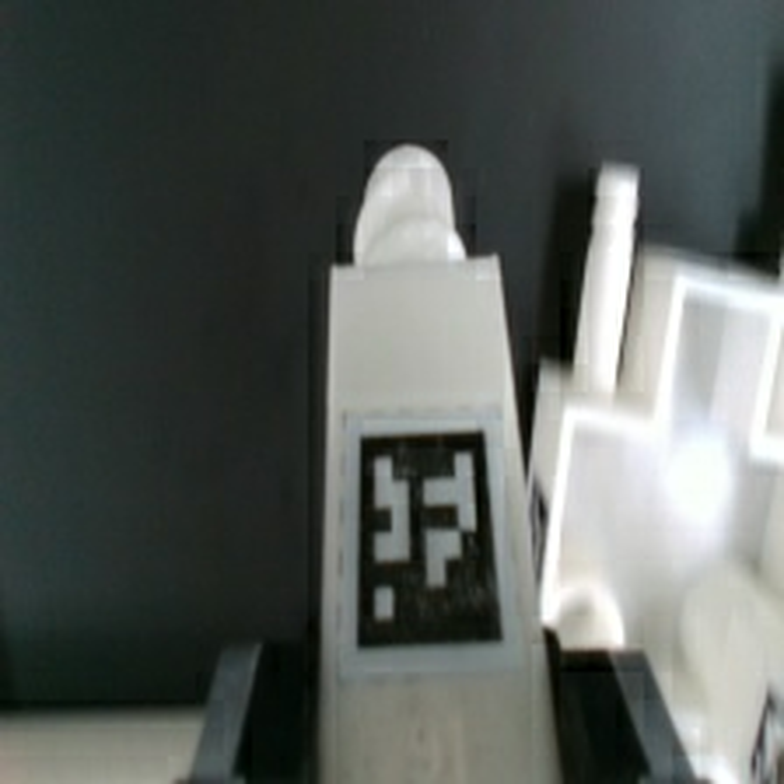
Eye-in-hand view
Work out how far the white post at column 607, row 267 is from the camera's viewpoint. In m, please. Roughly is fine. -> 0.20 meters
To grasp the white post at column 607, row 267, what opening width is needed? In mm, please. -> 16 millimeters
